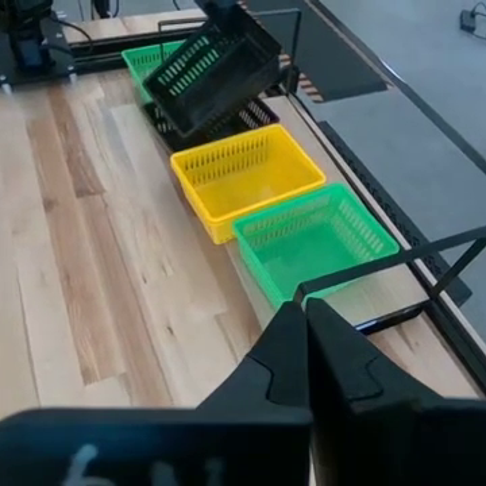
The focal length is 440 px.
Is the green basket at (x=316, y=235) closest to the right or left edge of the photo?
right
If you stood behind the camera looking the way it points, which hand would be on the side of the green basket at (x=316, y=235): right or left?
right
